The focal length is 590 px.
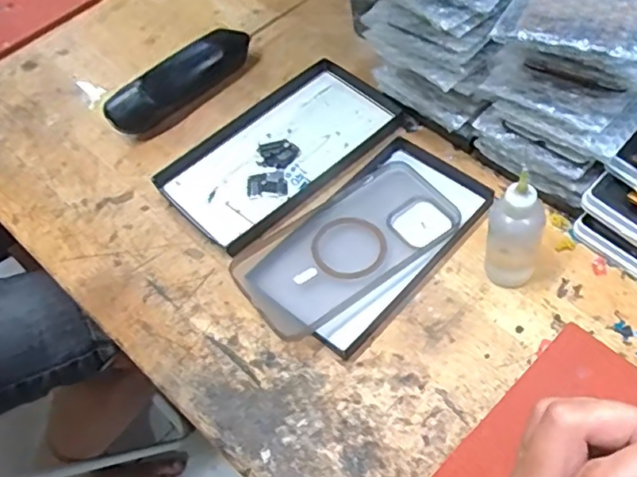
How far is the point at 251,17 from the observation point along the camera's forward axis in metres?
0.619

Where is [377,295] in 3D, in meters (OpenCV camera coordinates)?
(0.042, 0.040, 0.413)

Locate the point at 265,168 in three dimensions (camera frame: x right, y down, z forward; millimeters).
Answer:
(-41, -56, 501)

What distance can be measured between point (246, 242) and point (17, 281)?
392 mm

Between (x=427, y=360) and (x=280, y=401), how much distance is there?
10.1 centimetres

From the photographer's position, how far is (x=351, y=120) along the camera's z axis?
0.515 m

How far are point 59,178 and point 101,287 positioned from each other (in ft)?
0.391

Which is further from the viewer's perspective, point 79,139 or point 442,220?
point 79,139

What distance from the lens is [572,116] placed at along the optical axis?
37.0 centimetres

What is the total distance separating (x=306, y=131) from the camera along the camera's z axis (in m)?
0.518

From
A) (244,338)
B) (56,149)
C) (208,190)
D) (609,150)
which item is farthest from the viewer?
(56,149)

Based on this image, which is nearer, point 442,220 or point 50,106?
point 442,220

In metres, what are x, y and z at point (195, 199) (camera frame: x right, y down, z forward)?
(-0.096, -0.030, 0.494)

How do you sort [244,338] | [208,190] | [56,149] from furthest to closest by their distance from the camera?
[56,149]
[208,190]
[244,338]

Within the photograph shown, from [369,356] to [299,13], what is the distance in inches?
13.84

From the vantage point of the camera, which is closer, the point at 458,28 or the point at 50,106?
the point at 458,28

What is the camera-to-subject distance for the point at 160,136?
1.786ft

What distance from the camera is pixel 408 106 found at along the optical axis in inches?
19.22

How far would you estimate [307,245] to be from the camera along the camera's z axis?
0.438 m

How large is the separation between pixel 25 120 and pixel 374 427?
0.416 m

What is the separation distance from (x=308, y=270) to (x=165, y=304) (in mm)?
109

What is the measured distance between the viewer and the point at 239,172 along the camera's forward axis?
505 millimetres

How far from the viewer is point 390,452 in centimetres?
35.8
